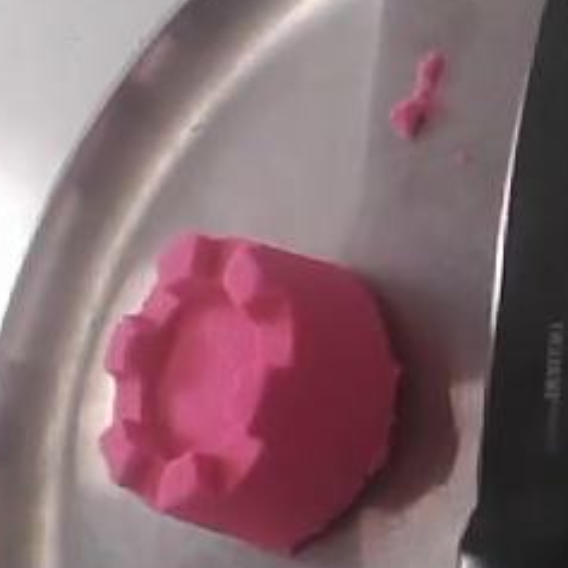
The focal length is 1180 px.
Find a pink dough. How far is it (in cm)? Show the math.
Position in the image: (255, 372)
Endpoints: (209, 527), (292, 254)
Span in pixels = √((292 − 209)² + (527 − 254)²) = 285 px
Actual span ≈ 6.2 cm
Distance from the camera = focal length × actual span ÷ span in pixels = 1180 × 6.2 ÷ 285 = 25.7 cm
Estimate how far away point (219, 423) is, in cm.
25.5
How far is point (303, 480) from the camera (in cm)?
24.9
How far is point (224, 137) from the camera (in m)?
0.33
